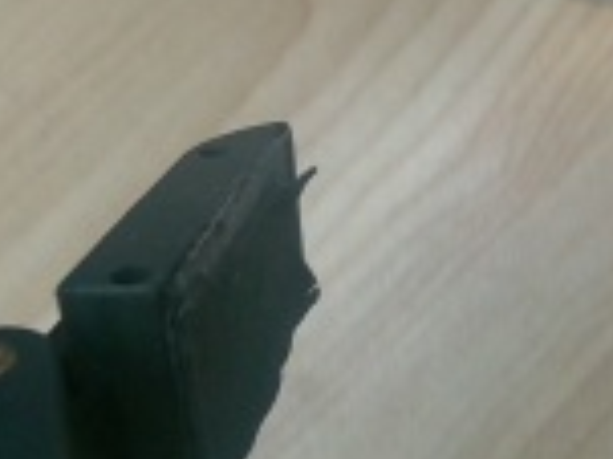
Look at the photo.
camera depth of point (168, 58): 22.2 cm
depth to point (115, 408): 8.2 cm
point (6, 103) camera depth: 23.7 cm
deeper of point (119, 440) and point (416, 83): Point (416, 83)
